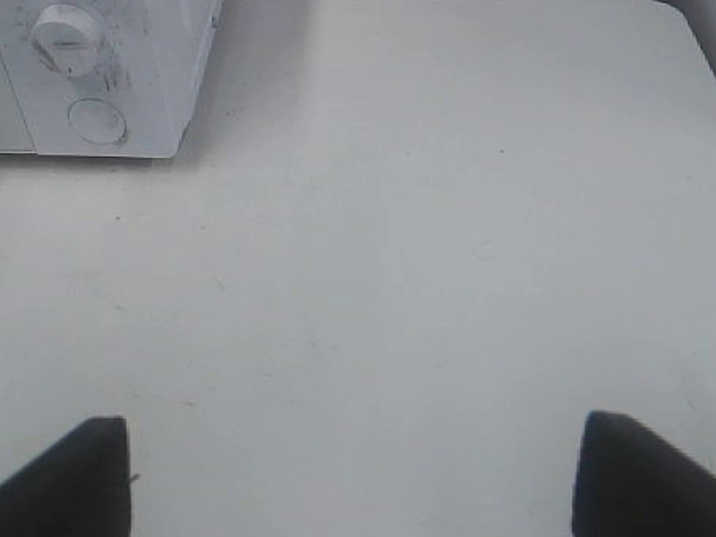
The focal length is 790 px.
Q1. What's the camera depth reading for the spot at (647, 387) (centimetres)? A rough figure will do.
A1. 42 cm

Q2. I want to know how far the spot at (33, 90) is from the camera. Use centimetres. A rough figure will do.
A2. 49 cm

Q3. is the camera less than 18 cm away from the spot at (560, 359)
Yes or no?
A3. no

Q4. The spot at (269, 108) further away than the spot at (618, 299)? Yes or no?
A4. yes

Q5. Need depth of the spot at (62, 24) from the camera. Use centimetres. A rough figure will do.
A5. 43 cm

